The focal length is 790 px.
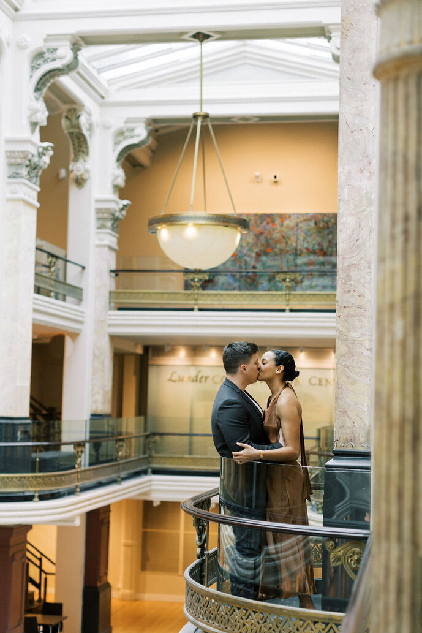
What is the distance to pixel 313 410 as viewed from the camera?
16.8m

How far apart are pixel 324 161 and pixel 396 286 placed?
16828mm

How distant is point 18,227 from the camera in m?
11.9

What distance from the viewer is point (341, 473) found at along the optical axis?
4.62 m

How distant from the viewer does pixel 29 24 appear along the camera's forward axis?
12.0m

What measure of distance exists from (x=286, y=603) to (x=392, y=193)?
2.93 metres

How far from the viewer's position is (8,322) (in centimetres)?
1187

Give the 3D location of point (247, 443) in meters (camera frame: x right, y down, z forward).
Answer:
(0.21, 0.74, 4.60)

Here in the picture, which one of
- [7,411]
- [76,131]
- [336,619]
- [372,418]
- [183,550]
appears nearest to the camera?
[336,619]

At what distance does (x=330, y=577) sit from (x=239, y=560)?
1.72ft

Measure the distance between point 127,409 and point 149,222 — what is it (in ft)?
31.6

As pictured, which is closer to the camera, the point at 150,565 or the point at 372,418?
the point at 372,418

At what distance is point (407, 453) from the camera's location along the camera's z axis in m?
1.79

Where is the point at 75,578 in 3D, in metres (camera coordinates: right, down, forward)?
(-2.57, 4.98, 14.97)

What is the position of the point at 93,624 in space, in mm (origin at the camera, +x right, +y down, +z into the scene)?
(-2206, 5766, 14748)

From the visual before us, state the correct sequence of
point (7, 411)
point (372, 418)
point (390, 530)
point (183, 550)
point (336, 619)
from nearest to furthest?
1. point (390, 530)
2. point (336, 619)
3. point (372, 418)
4. point (7, 411)
5. point (183, 550)

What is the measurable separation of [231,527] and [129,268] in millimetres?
12359

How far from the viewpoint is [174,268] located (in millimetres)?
16074

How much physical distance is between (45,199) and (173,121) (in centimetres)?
420

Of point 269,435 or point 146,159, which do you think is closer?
point 269,435

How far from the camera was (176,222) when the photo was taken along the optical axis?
10.3 m

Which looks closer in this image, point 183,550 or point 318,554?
point 318,554

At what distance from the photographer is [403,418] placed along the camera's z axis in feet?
5.89
